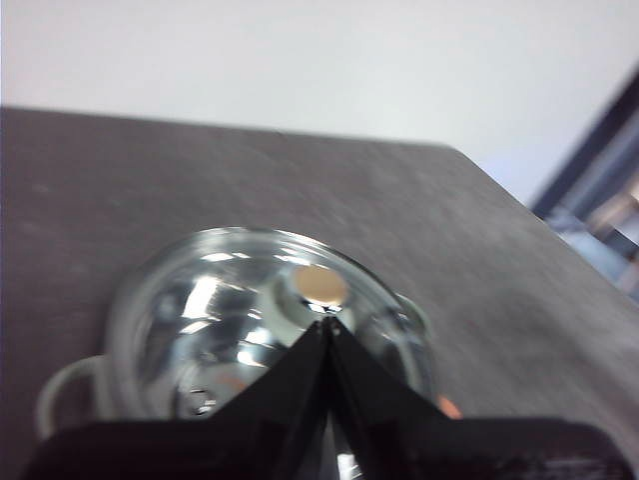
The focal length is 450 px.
Operator: Which side of the frame should the arm head for if it wants to touch the pot @ x=128, y=364: right or left?
Robot: left
Operator: If the gripper slid straight sideways into the lid @ x=235, y=320, which side of the lid @ x=235, y=320, as the camera sees it, would not take the hit, right or left?
Robot: left
